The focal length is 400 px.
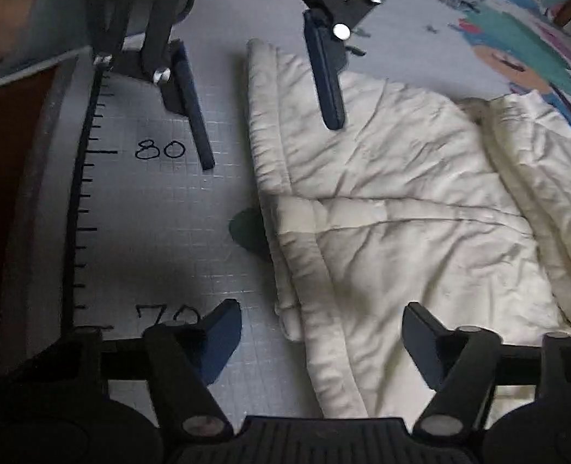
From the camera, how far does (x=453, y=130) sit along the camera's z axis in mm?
296

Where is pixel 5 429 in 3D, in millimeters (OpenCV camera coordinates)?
(-45, 32, 48)

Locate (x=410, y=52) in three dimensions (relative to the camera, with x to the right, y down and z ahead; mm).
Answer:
(137, -200, 411)

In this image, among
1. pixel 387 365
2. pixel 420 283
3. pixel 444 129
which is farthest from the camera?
pixel 444 129

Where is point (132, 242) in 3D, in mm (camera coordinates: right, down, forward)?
(-76, 6, 193)

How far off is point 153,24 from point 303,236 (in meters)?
0.122

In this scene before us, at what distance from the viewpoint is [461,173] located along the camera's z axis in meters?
0.273

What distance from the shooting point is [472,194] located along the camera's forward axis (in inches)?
10.41

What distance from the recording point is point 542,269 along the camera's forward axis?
24.3 cm

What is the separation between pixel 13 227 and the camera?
171 mm

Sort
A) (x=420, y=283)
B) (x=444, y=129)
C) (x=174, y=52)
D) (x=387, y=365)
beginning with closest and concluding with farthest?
(x=174, y=52)
(x=387, y=365)
(x=420, y=283)
(x=444, y=129)

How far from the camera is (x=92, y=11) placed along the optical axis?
0.426ft

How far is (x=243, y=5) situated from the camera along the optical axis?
36.3cm

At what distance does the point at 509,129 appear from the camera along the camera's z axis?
0.272 metres

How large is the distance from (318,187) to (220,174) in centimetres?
5.8

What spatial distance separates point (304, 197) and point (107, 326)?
0.127 metres

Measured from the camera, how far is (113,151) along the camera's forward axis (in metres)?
0.220

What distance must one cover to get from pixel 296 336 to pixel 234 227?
0.068m

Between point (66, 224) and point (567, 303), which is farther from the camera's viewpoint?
point (567, 303)

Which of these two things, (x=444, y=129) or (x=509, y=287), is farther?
(x=444, y=129)

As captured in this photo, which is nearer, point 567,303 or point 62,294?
point 62,294

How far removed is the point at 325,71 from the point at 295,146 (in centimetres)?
8.6

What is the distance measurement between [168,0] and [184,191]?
0.107 meters
